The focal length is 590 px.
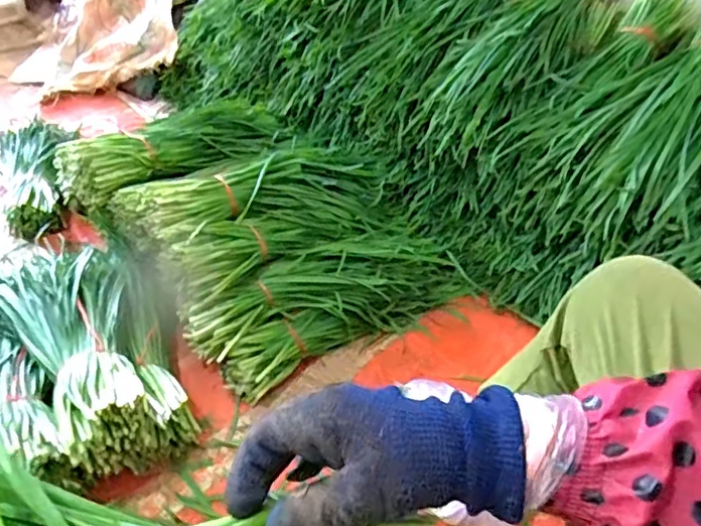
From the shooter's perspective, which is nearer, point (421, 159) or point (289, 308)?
point (289, 308)

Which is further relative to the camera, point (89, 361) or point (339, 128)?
point (339, 128)

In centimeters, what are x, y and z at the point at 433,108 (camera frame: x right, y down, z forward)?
(14.9, -27.9, 107.4)

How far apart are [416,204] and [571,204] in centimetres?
30.3

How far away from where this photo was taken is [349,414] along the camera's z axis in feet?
0.95

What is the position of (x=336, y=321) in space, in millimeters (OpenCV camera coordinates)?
(-23, 98, 979)

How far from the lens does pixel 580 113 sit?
98.4 centimetres

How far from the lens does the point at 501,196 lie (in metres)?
1.07

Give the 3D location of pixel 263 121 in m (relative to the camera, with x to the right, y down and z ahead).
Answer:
(-0.183, -0.297, 1.223)

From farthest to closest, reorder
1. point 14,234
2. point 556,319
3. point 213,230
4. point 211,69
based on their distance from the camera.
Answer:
point 211,69 → point 14,234 → point 213,230 → point 556,319

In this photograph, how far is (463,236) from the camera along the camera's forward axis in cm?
114.4

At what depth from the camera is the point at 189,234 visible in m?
0.89

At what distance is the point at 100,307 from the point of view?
0.87m

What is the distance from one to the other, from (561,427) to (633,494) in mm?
39

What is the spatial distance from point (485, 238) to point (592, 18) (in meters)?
0.44

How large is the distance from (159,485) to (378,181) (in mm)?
686

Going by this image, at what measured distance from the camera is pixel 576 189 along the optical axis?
949mm

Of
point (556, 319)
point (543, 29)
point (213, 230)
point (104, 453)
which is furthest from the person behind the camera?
point (543, 29)

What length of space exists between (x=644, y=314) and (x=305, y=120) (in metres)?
0.91

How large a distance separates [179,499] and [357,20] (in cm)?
92.3

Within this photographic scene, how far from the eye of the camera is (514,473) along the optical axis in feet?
0.91

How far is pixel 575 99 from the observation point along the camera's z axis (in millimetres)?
998

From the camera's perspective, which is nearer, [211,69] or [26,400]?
[26,400]
